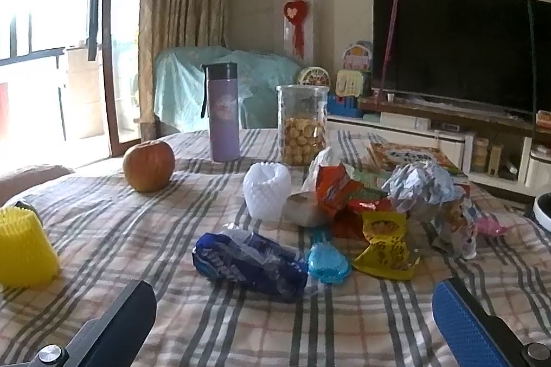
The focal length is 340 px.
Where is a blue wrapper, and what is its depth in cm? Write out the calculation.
Position in the image: (235, 256)
Edges: (194, 246), (307, 276)
Size in pixels = √((307 - 194)² + (276 - 246)²) = 117 px
True size ≈ 10.4 cm
Depth = focal length · true size / size in pixels = 340 · 10.4 / 117 = 30.2 cm
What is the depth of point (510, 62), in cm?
153.2
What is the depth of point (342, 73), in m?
2.244
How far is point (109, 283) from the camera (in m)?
0.287
